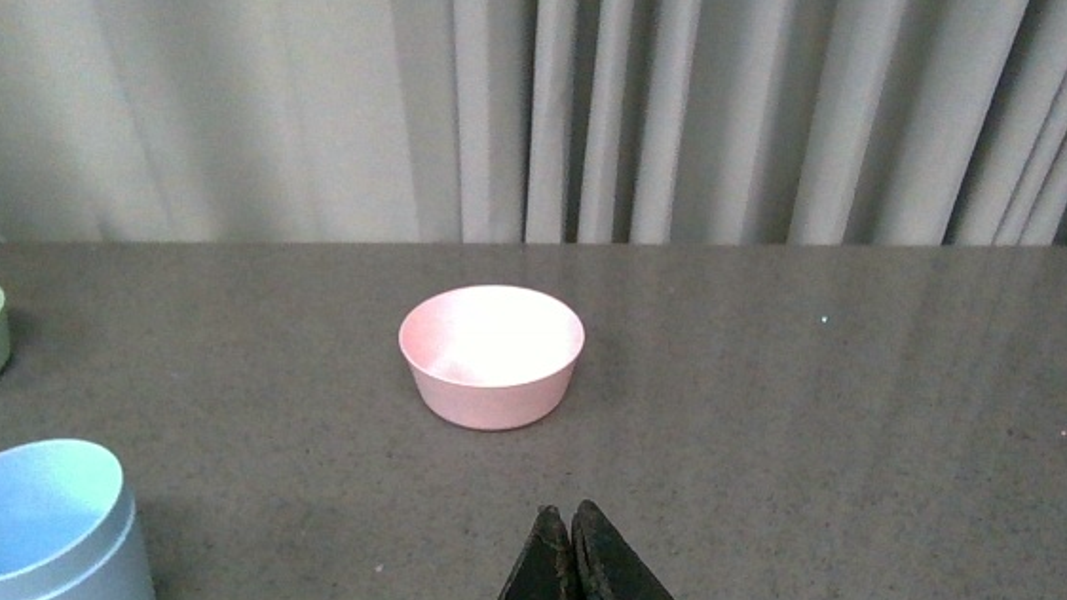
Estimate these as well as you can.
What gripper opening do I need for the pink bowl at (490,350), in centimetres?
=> 11.2cm
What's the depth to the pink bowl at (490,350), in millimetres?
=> 546mm
